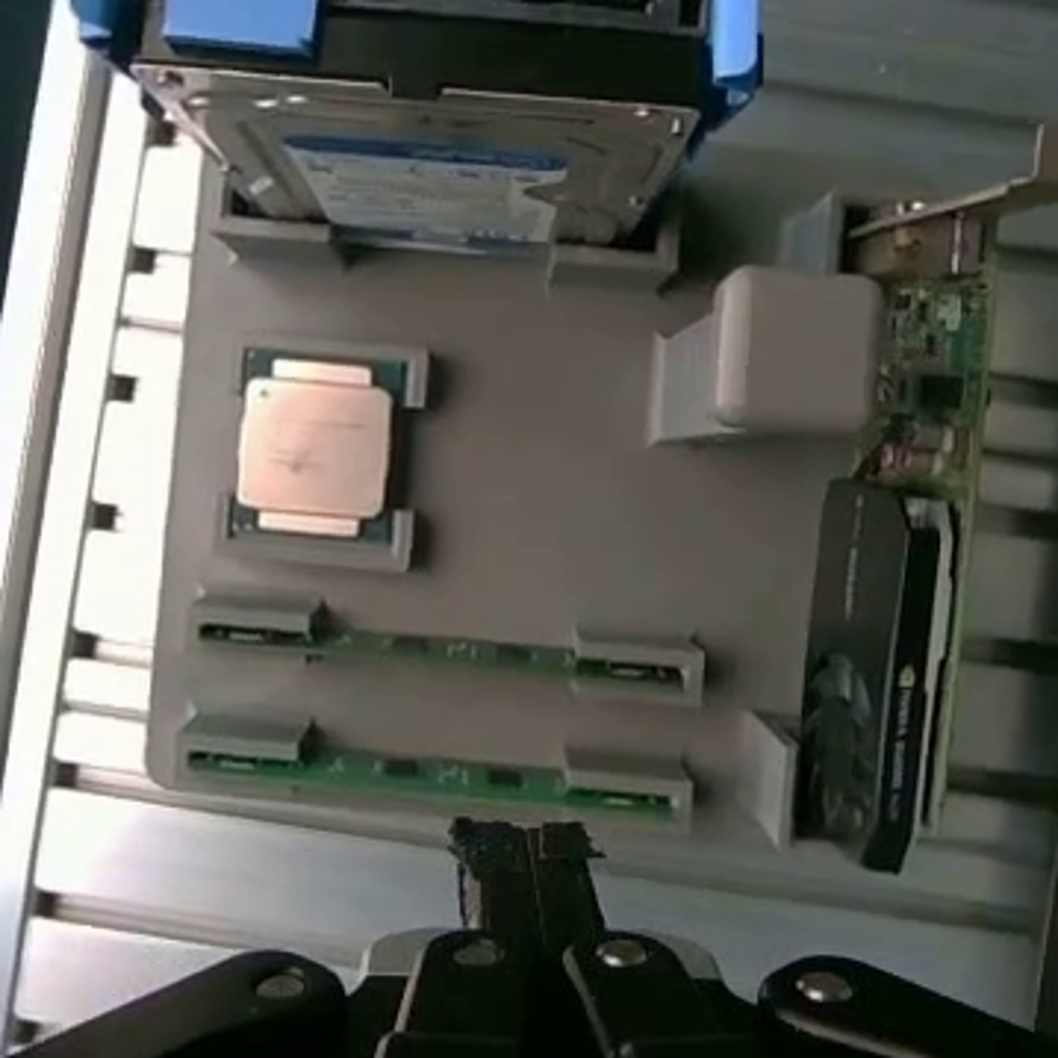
If the robot picked up the hard drive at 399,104, it would carry it to the grey parts tray at 590,555 by moving it to the right in the frame.
The side of the image the square silver processor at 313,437 must move toward to reach the grey parts tray at 590,555 is the right.
The answer for where the grey parts tray at 590,555 is vertically in the image relative to the hard drive is down.
the square silver processor is the destination; in depth from the camera, the hard drive goes farther
Judged by distance to the camera, the grey parts tray at 590,555 versus the hard drive is farther.
Sliding the hard drive over to the square silver processor would move it in the image in this vertical direction: down.
